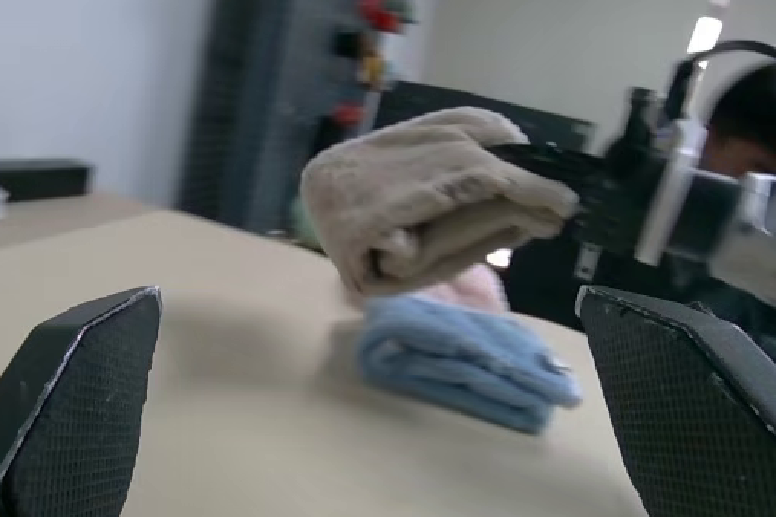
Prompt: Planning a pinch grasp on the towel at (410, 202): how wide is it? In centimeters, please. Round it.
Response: 12 centimeters.

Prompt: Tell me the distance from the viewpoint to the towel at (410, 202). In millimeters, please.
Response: 335 millimeters.

